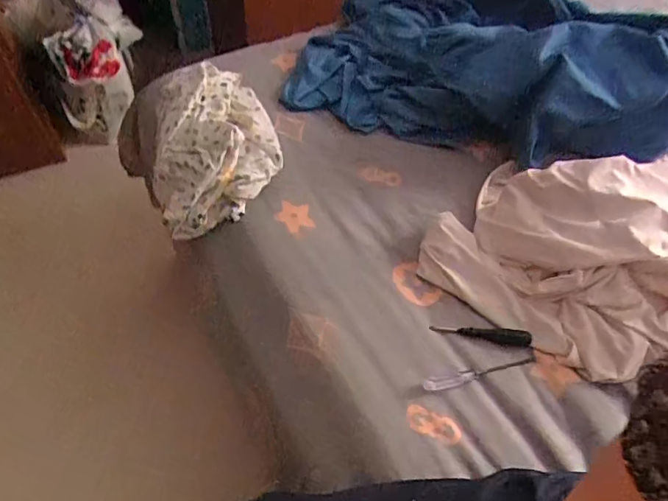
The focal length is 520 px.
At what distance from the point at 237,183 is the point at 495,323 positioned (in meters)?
0.336

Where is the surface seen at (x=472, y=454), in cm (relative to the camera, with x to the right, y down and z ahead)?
(12.9, 19.0, 48.1)

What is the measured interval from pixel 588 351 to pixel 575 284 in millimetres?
71

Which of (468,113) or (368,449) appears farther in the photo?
(468,113)

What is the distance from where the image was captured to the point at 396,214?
2.115ft

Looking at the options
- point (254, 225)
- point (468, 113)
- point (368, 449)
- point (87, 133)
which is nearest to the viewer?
point (368, 449)

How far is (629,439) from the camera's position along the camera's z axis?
10.94 inches

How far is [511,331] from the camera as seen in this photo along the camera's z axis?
1.804 feet

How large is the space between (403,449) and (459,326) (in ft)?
0.462

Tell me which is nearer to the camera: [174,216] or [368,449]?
[368,449]

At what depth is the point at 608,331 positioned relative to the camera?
1.718ft

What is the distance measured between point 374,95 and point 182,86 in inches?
10.71

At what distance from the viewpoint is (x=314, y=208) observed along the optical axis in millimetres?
634

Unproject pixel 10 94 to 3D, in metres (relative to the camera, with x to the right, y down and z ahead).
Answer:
(-0.753, -0.362, 1.203)

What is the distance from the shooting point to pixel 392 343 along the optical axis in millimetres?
544

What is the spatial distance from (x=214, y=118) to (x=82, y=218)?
1.049m

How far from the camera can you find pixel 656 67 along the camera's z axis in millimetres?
612

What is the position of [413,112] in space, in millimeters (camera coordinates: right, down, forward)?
(118, -203, 760)

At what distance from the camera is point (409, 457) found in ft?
1.625

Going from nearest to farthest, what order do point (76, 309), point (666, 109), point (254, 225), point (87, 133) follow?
point (254, 225), point (666, 109), point (87, 133), point (76, 309)

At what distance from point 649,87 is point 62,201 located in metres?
1.435

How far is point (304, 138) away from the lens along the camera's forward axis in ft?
2.427

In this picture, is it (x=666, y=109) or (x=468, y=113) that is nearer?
(x=666, y=109)
